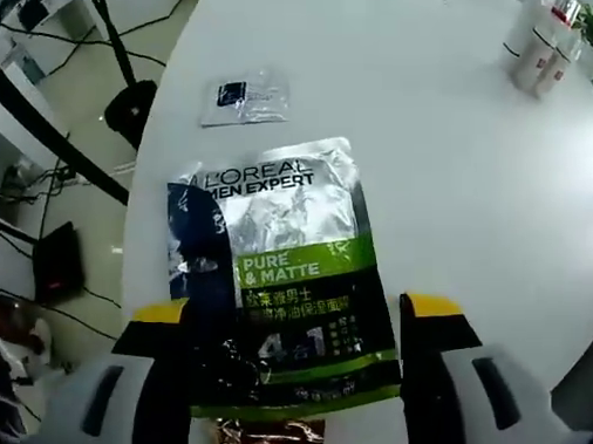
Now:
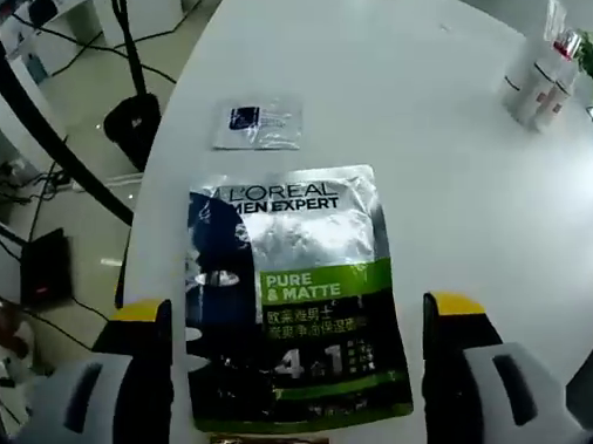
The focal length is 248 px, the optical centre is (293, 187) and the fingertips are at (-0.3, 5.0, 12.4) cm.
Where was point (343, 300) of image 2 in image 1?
[322, 280]
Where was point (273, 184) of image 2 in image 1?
[248, 165]
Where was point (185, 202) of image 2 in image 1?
[165, 192]
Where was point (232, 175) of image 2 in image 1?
[209, 159]
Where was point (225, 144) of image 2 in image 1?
[213, 121]
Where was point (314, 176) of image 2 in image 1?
[289, 153]
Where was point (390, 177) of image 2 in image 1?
[370, 150]
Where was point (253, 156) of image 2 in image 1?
[241, 130]
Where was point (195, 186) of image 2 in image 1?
[175, 176]
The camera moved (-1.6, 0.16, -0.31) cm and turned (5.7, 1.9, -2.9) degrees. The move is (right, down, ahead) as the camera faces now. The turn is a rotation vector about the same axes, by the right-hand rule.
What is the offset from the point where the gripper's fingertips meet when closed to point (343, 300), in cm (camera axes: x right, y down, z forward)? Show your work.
In image 1: (322, 280)
Lens distortion: small
With the camera's turn undone = (322, 280) rotated by (-5.7, -1.9, 2.9) degrees = (309, 310)
Disparity in x = 309 − 343 = -34 px
Pixels from centre = 309 − 293 = 16 px
Depth = (focal length × move right − pixels from centre × move ahead) / disparity = (248 × (-1.6) − 16 × (-0.31)) / (-34) = (-396.8 − (-4.96)) / (-34) = -391.84 / (-34) = 11.5 cm
Right of the camera ≈ 2.5 cm
Down from the camera ≈ 5.8 cm
Offset = (right, down, depth) − fingertips = (2.5, 5.8, 11.5) − (-0.3, 5.0, 12.4) = (2.8, 0.8, -0.9) cm
Between the fingers? maybe
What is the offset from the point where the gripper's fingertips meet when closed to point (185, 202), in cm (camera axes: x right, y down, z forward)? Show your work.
In image 1: (165, 192)
Lens distortion: too large to triangulate
Depth by eye ≈ 13.6 cm
Right of the camera ≈ -6.3 cm
Down from the camera ≈ 0.9 cm
Offset = (right, down, depth) − fingertips = (-6.3, 0.9, 13.6) − (-0.3, 5.0, 12.4) = (-6.0, -4.1, 1.2) cm
Between the fingers? no
